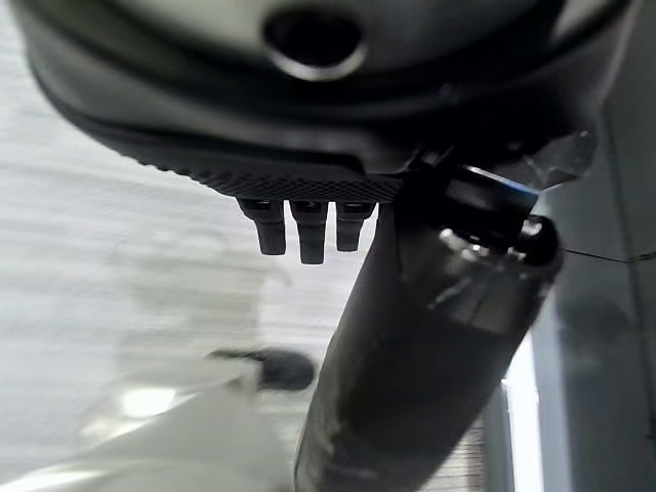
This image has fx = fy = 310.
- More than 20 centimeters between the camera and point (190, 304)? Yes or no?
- Yes.
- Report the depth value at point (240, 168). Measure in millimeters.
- Roughly 66 millimeters.
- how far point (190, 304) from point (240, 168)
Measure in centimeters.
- Roughly 54.4 centimeters.
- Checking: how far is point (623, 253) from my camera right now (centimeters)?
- Roughly 63.3 centimeters.
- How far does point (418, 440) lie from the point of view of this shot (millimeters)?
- Roughly 66 millimeters.
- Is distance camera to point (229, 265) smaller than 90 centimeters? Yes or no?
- Yes.
